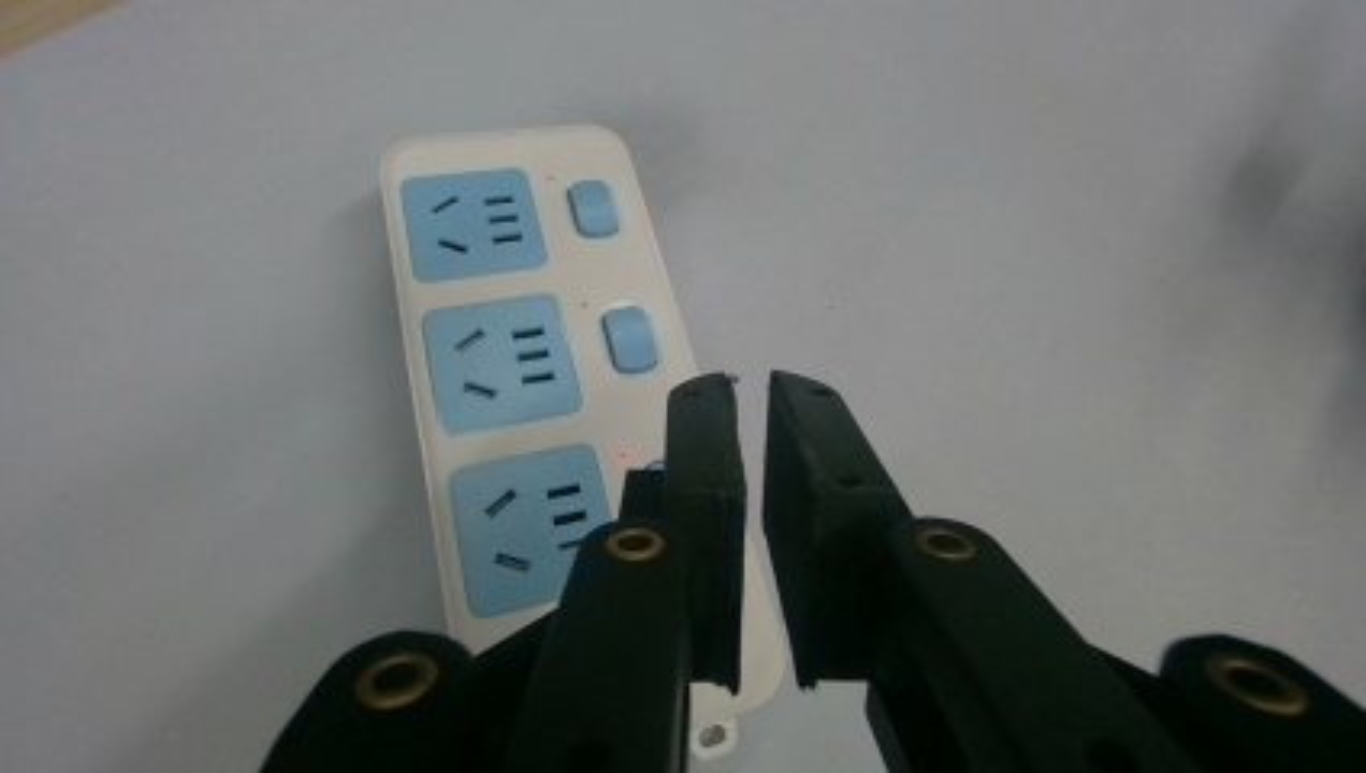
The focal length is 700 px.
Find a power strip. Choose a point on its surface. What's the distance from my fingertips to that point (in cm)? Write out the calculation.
Where the fingertips would meet: pixel (746, 426), depth ≈ 11.2 cm
Power strip: pixel (542, 326), depth ≈ 17.6 cm
Forward = object depth − fingertip depth = 17.6 − 11.2 = 6.4 cm
Right of the fingertips ≈ -4.5 cm
Down from the fingertips ≈ -2.1 cm
Total distance = √(forward² + right² + down²) = √(6.4² + (-4.5)² + (-2.1)²) = 8.1 cm
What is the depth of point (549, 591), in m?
0.151
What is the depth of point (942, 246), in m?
0.252
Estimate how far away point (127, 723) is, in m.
0.151
